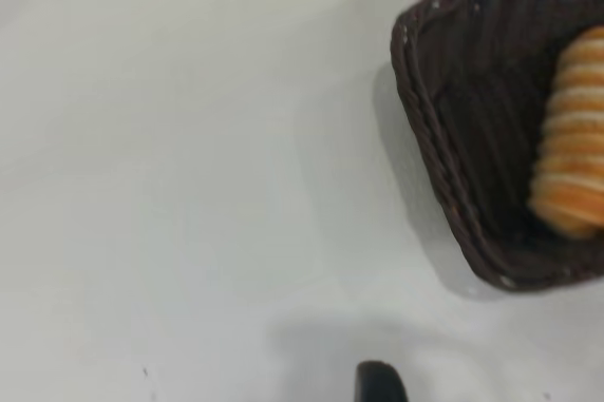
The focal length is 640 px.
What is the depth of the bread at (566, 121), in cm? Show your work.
Actual span: about 13.0 cm
Endpoints: (566, 48), (566, 235)
Span in pixels = 235 - 48 = 187 px
Depth = focal length * actual span / span in pixels = 640 * 13.0 / 187 = 44.5 cm
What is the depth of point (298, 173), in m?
0.505
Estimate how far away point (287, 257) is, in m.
0.500
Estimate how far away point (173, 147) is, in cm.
52.1
